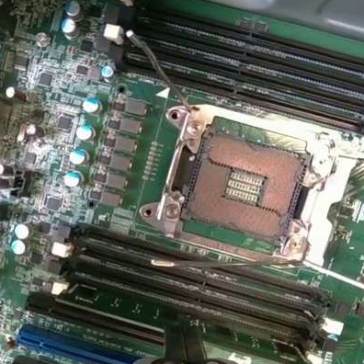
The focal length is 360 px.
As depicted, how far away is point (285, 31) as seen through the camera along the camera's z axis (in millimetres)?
202

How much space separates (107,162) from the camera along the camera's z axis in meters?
0.202

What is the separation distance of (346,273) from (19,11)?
23.5cm

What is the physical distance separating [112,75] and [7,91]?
5.7cm

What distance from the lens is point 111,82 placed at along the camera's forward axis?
20.2 cm

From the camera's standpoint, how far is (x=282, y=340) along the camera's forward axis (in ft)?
0.669

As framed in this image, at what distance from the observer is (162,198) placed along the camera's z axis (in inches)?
7.85

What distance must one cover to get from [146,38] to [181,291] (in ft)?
0.460

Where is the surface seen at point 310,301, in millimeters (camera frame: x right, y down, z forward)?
(71, 67, 204)

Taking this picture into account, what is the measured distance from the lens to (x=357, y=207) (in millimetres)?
207

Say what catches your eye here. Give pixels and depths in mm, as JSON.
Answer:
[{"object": "bare CPU socket", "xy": [248, 180], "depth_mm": 204}]

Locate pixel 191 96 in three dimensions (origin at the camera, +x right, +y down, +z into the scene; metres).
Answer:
(0.005, -0.047, 0.204)

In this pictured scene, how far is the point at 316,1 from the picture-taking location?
0.180 metres

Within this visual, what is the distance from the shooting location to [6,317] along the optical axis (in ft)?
0.668

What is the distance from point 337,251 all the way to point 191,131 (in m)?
0.105
